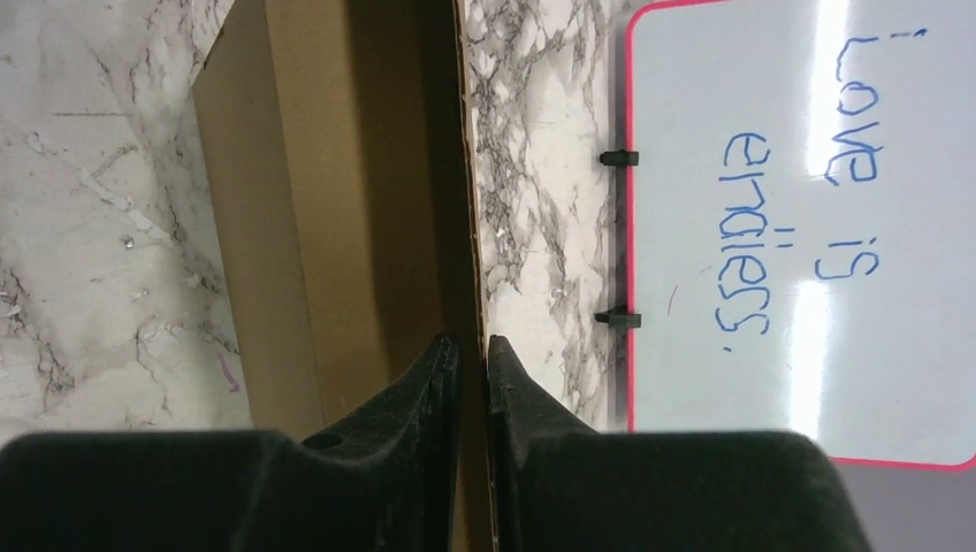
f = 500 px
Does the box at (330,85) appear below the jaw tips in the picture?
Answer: no
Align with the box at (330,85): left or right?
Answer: left
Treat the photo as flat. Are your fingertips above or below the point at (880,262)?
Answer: below
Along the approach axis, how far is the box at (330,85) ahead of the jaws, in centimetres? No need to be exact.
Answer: 5
